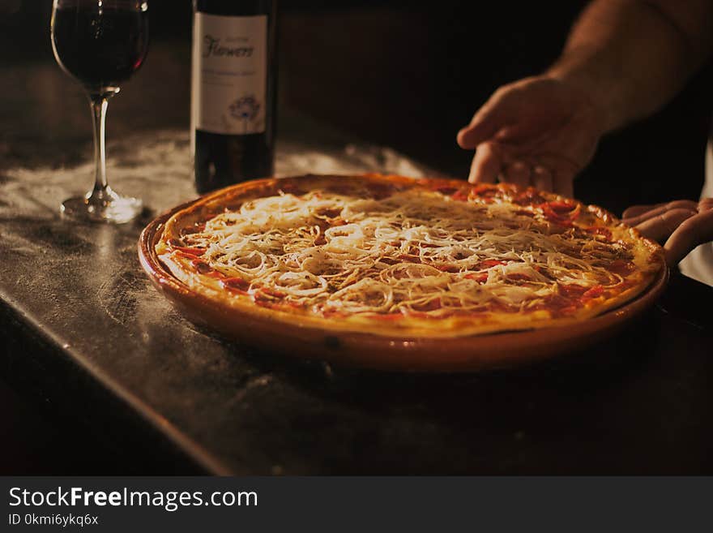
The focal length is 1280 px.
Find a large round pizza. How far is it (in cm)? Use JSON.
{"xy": [402, 255], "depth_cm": 96.8}
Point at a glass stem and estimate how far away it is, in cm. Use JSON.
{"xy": [100, 147], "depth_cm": 114.0}
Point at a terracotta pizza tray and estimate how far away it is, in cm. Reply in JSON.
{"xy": [386, 344], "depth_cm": 83.7}
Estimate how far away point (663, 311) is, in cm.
97.0
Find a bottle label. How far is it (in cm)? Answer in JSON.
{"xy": [228, 74], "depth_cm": 116.7}
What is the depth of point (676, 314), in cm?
96.4
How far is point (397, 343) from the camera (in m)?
0.836
